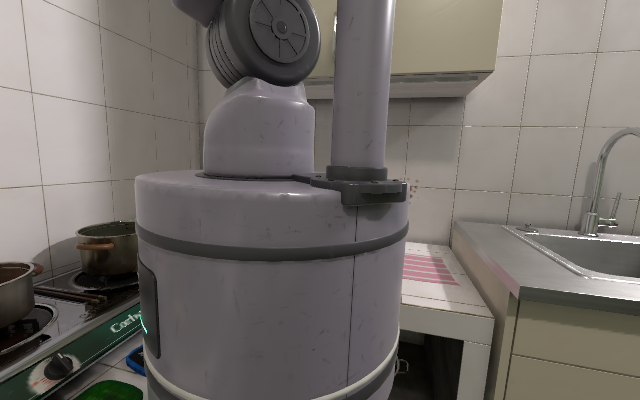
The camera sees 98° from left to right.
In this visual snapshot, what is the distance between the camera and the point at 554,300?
544 mm

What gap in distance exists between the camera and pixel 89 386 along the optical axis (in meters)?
0.543

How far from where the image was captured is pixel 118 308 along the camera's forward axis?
25.49 inches

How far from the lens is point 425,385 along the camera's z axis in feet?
3.382

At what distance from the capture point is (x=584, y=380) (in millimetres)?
586

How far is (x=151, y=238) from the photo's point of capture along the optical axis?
25.3 cm

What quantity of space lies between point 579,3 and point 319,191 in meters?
1.327

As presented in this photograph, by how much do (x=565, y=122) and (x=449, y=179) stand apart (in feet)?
1.415

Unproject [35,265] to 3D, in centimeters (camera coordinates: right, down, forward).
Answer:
(-64.9, 14.9, 63.6)

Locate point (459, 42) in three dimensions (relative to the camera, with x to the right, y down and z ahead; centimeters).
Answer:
(38.7, -43.7, 77.5)

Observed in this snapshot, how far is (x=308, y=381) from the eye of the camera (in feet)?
0.822

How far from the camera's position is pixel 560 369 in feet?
1.952

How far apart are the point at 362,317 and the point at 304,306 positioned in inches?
2.56

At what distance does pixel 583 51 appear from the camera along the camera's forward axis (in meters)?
0.970

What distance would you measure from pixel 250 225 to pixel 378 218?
11.7 centimetres

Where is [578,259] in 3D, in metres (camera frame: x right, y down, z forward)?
(0.881, 0.203, 0.951)

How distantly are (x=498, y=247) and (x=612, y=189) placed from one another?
1.967ft

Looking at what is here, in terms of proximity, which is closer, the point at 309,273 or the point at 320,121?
the point at 309,273

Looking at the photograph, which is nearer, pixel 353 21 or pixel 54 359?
pixel 353 21

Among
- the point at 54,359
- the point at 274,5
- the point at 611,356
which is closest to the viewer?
the point at 274,5

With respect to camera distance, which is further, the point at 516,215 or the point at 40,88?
the point at 516,215

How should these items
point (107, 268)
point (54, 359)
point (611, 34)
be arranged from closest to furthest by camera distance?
point (54, 359) → point (107, 268) → point (611, 34)

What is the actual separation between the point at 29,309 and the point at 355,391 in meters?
0.697
